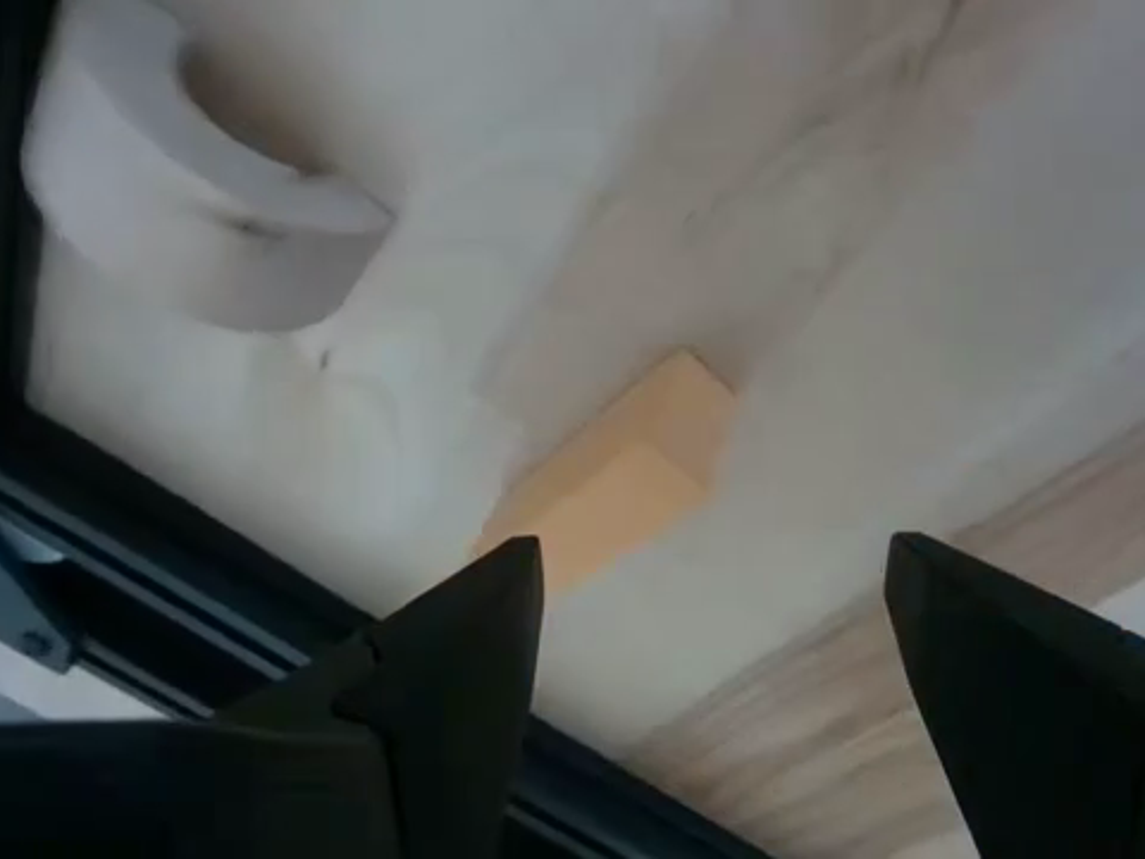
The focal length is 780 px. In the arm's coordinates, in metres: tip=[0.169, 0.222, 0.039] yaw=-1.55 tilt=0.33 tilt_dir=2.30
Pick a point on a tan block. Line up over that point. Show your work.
Tan block: pixel (626, 478)
Spot straight below the gripper: (758, 405)
Offset right in the picture ≈ -0.019 m
Offset up in the picture ≈ 0.000 m
Picture right, in the arm's axes = (cos(yaw), sin(yaw)) = (cos(-1.55), sin(-1.55)) = (0.021, -1.000)
Picture up, in the arm's axes = (-sin(yaw), cos(yaw)) = (1.000, 0.021)
Move = offset right × picture right + offset up × picture up = -0.019 × (0.021, -1.000) + 0.000 × (1.000, 0.021) = (0.000, 0.019) m
Goal = tip + move = (0.169, 0.222) + (0.000, 0.019) = (0.169, 0.241) m
Length of the move = √(0.000² + 0.019²) = 0.019 m
Lined up to begin with (within 0.02 m)? 0.019 < 0.02, so yes
